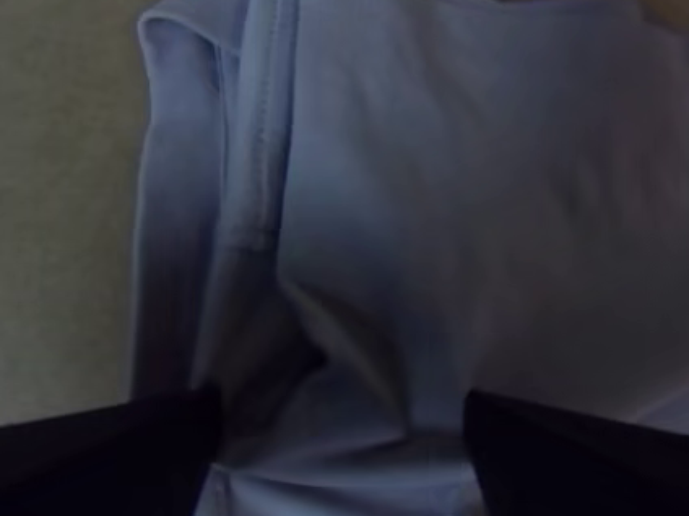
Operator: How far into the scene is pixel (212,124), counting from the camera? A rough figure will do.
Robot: The depth is 13 cm.
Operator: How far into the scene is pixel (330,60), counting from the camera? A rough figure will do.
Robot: Pixel (330,60) sits about 14 cm away.
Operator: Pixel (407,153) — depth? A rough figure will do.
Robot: It's 13 cm away.
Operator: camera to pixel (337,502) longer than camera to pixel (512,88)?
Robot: no
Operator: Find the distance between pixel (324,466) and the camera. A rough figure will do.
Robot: Depth: 12 cm.
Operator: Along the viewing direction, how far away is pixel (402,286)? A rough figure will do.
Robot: Somewhere near 13 cm.
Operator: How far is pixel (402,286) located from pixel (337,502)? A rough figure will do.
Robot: Approximately 5 cm.
